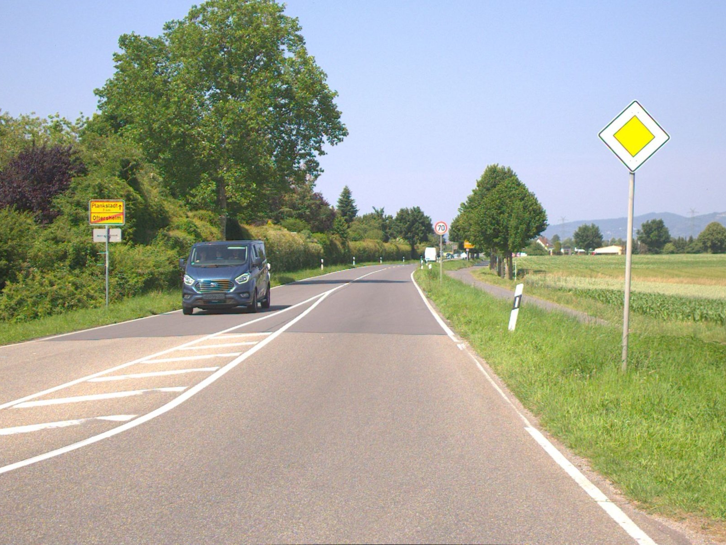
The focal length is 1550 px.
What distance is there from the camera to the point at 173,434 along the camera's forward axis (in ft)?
42.6

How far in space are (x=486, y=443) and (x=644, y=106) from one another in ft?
20.4

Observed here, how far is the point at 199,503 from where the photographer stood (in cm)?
947

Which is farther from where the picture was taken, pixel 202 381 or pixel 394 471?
pixel 202 381

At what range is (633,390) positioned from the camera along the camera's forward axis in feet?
46.6

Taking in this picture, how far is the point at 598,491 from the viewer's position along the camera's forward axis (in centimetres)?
1001

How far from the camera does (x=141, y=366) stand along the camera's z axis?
21.1 metres

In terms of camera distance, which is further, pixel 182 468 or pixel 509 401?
pixel 509 401

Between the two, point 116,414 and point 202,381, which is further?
point 202,381

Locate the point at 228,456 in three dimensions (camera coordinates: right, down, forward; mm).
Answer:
(-1000, 1350, 11524)

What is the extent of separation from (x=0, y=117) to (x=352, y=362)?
45.3 meters

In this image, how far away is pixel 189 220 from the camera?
6534cm

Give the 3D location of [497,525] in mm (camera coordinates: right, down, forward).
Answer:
(763, 1415, 8776)

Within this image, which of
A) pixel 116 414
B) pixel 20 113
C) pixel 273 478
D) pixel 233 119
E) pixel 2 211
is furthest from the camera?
pixel 233 119

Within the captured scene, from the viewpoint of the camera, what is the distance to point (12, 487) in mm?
10001

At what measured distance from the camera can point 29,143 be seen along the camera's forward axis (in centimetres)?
5933

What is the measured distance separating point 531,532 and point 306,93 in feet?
234

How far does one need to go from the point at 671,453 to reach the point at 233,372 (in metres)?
9.43

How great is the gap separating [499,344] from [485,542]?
16.0 meters

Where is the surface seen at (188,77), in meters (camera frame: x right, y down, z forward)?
(-8.71, -9.66, 77.75)

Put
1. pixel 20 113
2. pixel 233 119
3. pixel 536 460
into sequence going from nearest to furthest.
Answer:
pixel 536 460 → pixel 20 113 → pixel 233 119

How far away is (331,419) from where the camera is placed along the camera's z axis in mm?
14283

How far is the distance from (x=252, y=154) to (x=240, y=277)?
37081mm
